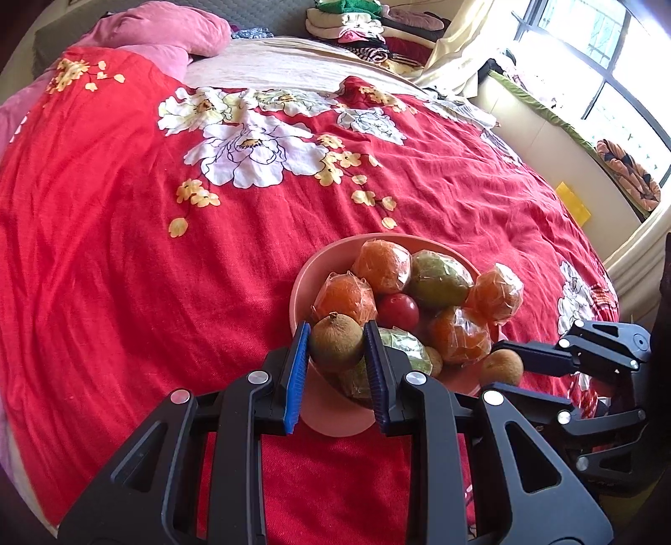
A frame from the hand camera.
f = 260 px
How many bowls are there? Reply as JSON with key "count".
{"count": 1}
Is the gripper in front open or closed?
Open, around a brown fruit
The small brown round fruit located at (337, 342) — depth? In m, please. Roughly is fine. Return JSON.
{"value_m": 0.10}
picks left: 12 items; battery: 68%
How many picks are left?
12 items
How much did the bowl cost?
I can't tell the bowl's price from a photo.
